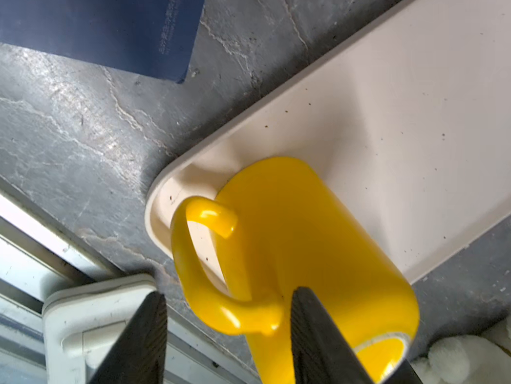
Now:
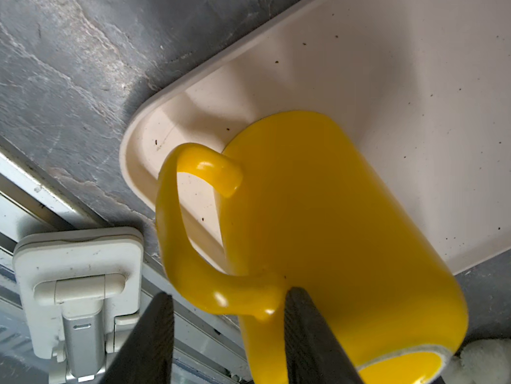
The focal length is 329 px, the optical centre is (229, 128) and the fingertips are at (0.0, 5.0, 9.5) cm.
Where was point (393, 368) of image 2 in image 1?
[369, 355]
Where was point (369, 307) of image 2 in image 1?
[344, 307]
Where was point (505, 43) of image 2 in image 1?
[430, 97]
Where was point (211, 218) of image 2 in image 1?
[213, 258]
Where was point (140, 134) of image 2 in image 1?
[159, 192]
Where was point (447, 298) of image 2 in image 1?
[400, 293]
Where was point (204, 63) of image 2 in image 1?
[214, 133]
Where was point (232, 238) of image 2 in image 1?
[232, 272]
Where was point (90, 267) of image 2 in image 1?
[112, 315]
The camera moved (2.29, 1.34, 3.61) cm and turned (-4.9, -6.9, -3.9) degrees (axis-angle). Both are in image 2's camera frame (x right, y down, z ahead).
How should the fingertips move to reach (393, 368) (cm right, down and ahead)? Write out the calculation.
Same point in image 1: (369, 355)
Lens distortion: small, but non-square pixels can throw off triangulation
Estimated depth ≈ 10.2 cm
Right of the camera ≈ 5.1 cm
Down from the camera ≈ 7.0 cm
From the fingertips = (right, down, depth) - fingertips = (5.1, 7.0, 10.2) - (0.0, 5.0, 9.5) = (5.1, 2.0, 0.7) cm
Would the fingertips close on that exact spot? no
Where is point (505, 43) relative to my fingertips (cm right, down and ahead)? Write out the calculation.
Same point in image 1: (430, 97)
Lens distortion: small
Corrected for the turn = (430, 97) rotated by (4.9, 6.9, 3.9) degrees = (495, 81)
Shift in y = 81 - 43 = 38 px
Pixels from centre = 81 - 128 = -47 px
Depth = (focal length · move down - pixels from centre · move ahead) / shift = (329 · 1.34 - (-47) · 3.61) / 38 = (440.86 - (-169.67)) / 38 = 610.53 / 38 = 16.1 cm
Right of the camera ≈ 13.5 cm
Down from the camera ≈ -3.8 cm
From the fingertips = (right, down, depth) - fingertips = (13.5, -3.8, 16.1) - (0.0, 5.0, 9.5) = (13.5, -8.8, 6.6) cm
Would the fingertips close on that exact spot? no
